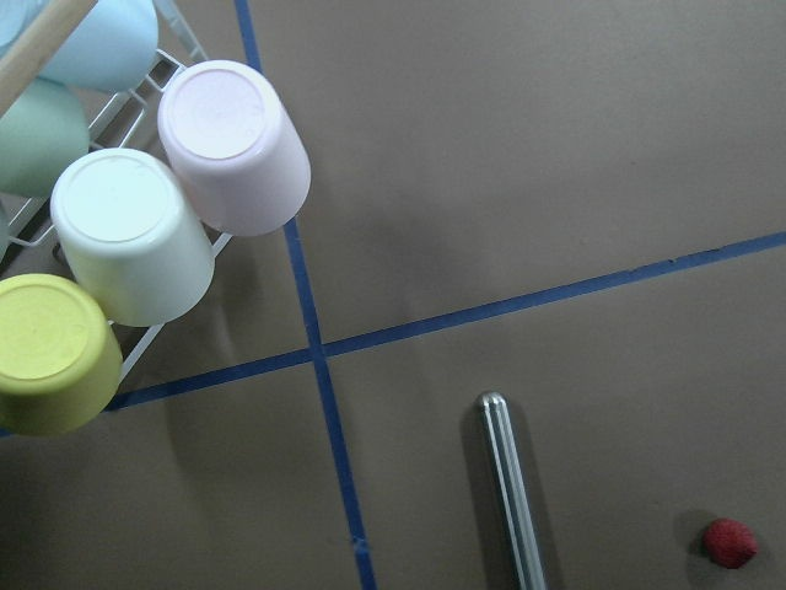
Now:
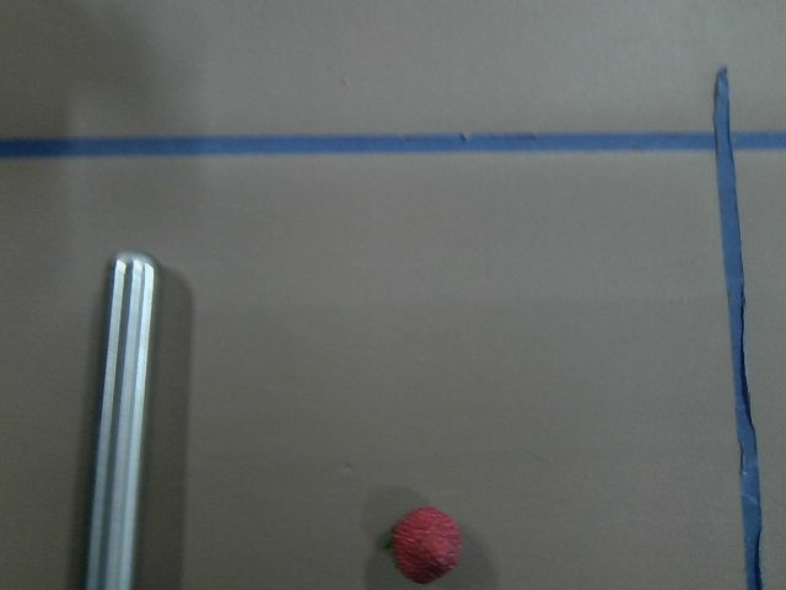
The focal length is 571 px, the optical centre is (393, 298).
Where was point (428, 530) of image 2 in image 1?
[734, 533]
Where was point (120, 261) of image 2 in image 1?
[485, 401]
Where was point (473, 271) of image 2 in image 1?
[702, 351]
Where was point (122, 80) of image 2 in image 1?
[436, 275]
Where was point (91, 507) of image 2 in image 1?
[512, 567]
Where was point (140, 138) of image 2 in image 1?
[459, 312]
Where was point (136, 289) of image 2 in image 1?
[500, 418]
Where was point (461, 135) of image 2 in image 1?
[670, 260]
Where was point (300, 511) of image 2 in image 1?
[632, 540]
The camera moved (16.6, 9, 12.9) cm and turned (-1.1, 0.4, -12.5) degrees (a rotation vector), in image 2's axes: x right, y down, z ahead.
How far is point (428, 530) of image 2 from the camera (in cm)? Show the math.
Same point in image 1: (734, 533)
Lens distortion: small
With the camera's turn undone = (734, 533) rotated by (1.1, -0.4, 12.5) degrees = (669, 586)
Shift in x = 669 - 428 = 241 px
Pixels from centre = 669 - 393 = 276 px
Depth = (focal length * move right - pixels from centre * move ahead) / shift = (571 * 16.6 - 276 * 12.9) / 241 = (9478.6 - 3560.4) / 241 = 5918.2 / 241 = 24.6 cm
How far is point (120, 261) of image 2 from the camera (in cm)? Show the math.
Same point in image 1: (485, 401)
Lens distortion: small
With the camera's turn undone = (485, 401) rotated by (1.1, -0.4, 12.5) degrees = (457, 407)
Shift in x = 457 - 120 = 337 px
Pixels from centre = 457 - 393 = 64 px
Depth = (focal length * move right - pixels from centre * move ahead) / shift = (571 * 16.6 - 64 * 12.9) / 337 = (9478.6 - 825.6) / 337 = 8653 / 337 = 25.7 cm
